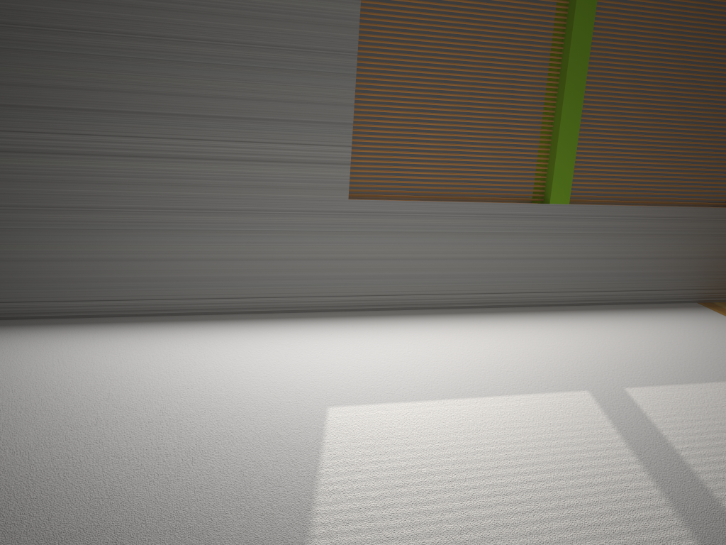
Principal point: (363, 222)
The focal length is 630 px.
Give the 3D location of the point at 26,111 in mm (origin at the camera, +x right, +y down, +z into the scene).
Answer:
(-1623, -536, 3023)

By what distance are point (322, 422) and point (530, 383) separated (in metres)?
1.04

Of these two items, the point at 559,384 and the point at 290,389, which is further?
the point at 559,384

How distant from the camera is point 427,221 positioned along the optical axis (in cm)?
367

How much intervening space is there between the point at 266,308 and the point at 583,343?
1.76 metres

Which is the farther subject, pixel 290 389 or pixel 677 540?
pixel 290 389

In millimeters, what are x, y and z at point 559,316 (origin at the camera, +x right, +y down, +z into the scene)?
(1201, 577, 3826)

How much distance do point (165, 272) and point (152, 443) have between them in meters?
1.28

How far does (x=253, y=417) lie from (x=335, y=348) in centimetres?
77

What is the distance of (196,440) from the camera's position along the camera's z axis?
7.43 ft

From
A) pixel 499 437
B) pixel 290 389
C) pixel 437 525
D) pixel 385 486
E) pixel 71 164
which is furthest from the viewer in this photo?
pixel 71 164

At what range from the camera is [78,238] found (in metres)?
3.21

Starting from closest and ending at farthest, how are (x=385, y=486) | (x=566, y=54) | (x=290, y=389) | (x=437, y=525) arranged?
(x=437, y=525), (x=385, y=486), (x=290, y=389), (x=566, y=54)

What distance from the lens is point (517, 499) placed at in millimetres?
2055

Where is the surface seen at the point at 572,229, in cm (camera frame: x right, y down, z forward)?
(131, 5, 392)

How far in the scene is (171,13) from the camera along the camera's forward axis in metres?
3.09

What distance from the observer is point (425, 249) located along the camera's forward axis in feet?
12.1

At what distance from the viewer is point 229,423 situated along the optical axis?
7.84 feet

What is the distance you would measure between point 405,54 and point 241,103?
0.96 meters

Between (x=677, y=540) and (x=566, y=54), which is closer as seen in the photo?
(x=677, y=540)

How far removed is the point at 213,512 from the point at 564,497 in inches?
44.8

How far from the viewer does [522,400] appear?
8.95 ft

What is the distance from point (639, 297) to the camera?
416 centimetres
